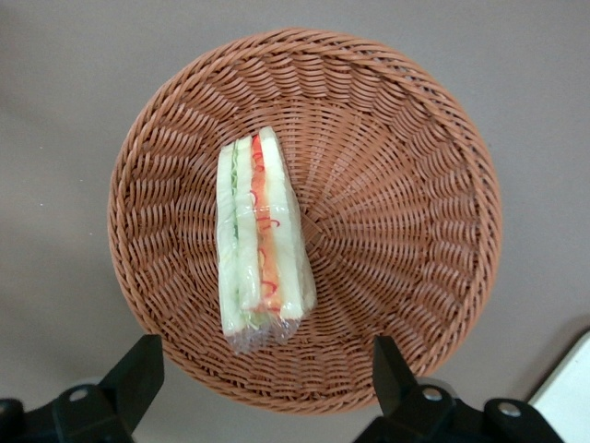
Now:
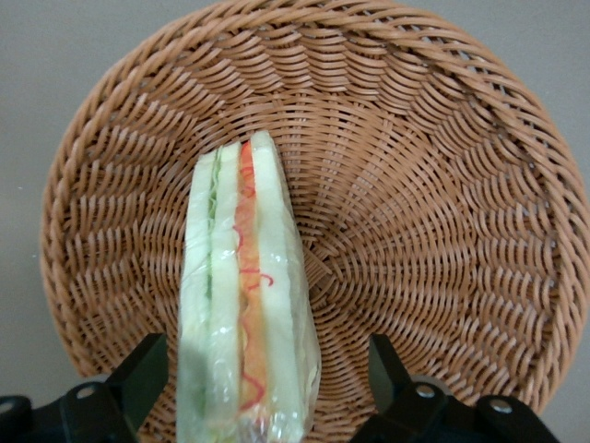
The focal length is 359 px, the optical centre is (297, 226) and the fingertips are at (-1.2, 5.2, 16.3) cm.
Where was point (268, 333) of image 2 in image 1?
[277, 254]
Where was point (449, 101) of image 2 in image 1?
[397, 100]
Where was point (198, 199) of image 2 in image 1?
[224, 176]
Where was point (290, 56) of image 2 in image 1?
[285, 73]
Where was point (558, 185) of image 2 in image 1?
[472, 154]
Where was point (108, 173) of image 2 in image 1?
[155, 162]
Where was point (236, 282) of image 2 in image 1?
[254, 226]
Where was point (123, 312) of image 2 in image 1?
[165, 270]
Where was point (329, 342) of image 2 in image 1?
[323, 287]
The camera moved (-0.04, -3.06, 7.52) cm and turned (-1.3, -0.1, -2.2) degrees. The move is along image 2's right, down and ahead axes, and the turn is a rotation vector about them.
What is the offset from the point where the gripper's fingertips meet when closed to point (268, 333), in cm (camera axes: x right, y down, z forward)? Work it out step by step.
Match in image 1: (277, 254)
Lens distortion: small
Without the rotation = (277, 254) rotated by (1.3, 0.1, 2.2) degrees = (277, 245)
Disparity in y = 245 − 333 = -88 px
Pixels from centre = 245 − 226 = 19 px
Depth = (focal length × move down − pixels from centre × move ahead) / disparity = (359 × (-3.06) − 19 × 7.52) / (-88) = (-1098.54 − 142.88) / (-88) = -1241.42 / (-88) = 14.1 cm
Right of the camera = (x − centre x) × depth / focal length = (268 − 297) × 14.1 / 359 = -1.1 cm
Down from the camera = (y − centre y) × depth / focal length = (333 − 226) × 14.1 / 359 = 4.2 cm
From the fingertips = (right, down, depth) − fingertips = (-1.1, 4.2, 14.1) − (-1.2, 5.2, 16.3) = (0.1, -1.0, -2.2) cm
Is that point where the fingertips would close? maybe
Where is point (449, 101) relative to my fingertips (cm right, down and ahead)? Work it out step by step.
Match in image 1: (397, 100)
Lens distortion: small
Without the rotation = (397, 100) rotated by (1.3, 0.1, 2.2) degrees = (403, 95)
Disparity in x = 403 − 449 = -46 px
Pixels from centre = 403 − 297 = 106 px
Depth = (focal length × move right − pixels from centre × move ahead) / disparity = (359 × (-0.04) − 106 × 7.52) / (-46) = (-14.36 − 797.12) / (-46) = -811.48 / (-46) = 17.6 cm
Right of the camera = (x − centre x) × depth / focal length = (449 − 297) × 17.6 / 359 = 7.5 cm
Down from the camera = (y − centre y) × depth / focal length = (101 − 226) × 17.6 / 359 = -6.1 cm
From the fingertips = (right, down, depth) − fingertips = (7.5, -6.1, 17.6) − (-1.2, 5.2, 16.3) = (8.7, -11.3, 1.3) cm
Is that point where the fingertips would close? no
